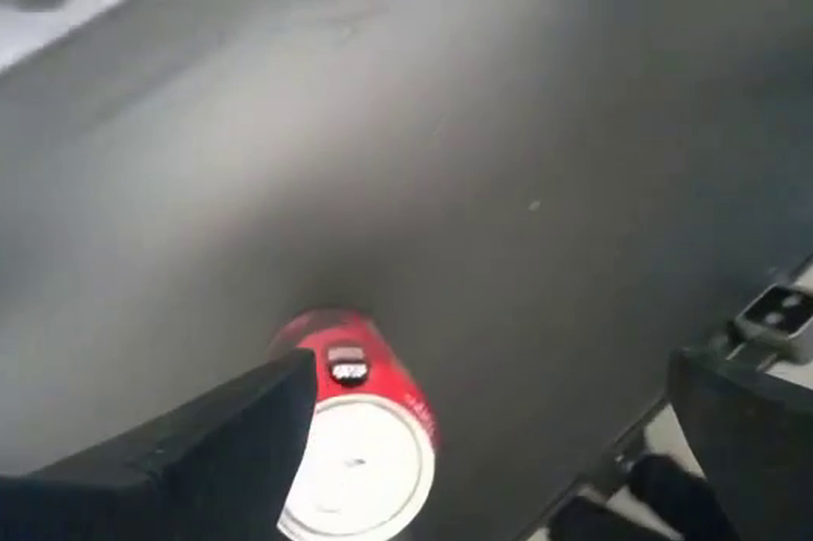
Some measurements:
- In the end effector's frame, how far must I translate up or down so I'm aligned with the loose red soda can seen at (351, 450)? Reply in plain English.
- For the arm to point straight at the loose red soda can seen at (351, 450), its up/down shift in the gripper's frame is 4.3cm down.
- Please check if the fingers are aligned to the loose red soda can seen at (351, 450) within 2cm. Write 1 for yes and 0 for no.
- 0
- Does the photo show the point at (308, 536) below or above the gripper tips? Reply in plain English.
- The point at (308, 536) appears below the gripper tips in the photo.
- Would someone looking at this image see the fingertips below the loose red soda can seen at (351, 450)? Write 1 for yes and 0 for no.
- 0.
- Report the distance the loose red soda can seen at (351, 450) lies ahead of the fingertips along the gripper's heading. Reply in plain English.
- Counting only the direction the gripper points, the loose red soda can seen at (351, 450) is ahead of the jaw tips by 2.8cm.
